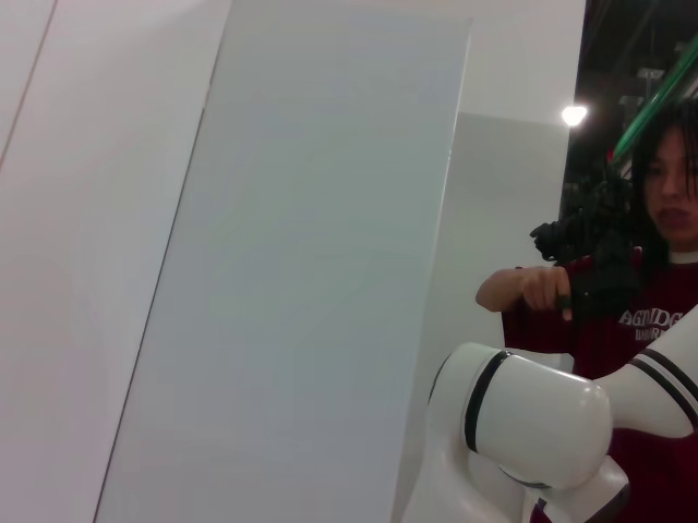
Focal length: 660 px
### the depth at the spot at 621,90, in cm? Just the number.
566.9

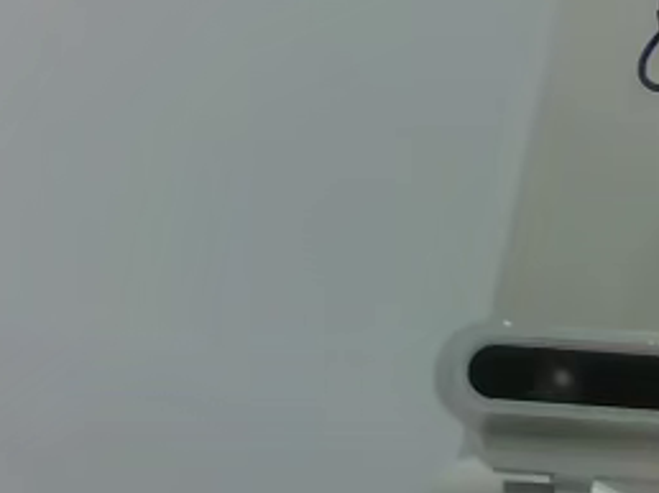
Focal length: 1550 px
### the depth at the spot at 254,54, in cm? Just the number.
91.7

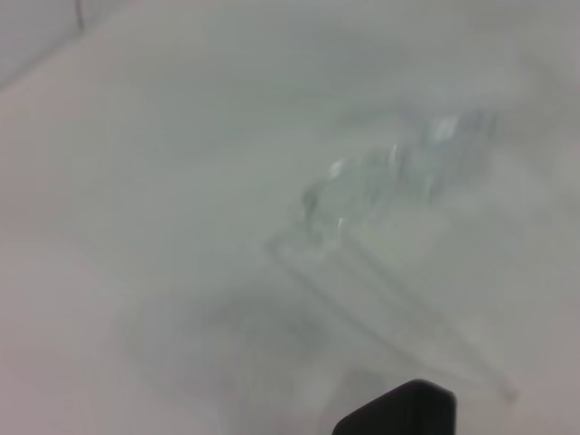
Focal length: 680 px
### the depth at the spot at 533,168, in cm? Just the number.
48.8

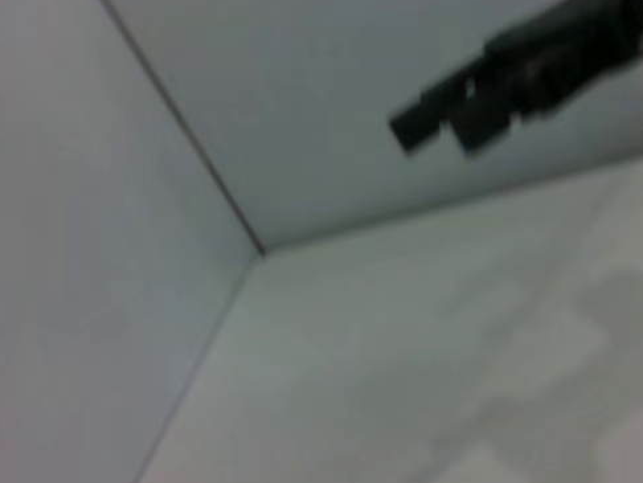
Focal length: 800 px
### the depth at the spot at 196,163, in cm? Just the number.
72.6

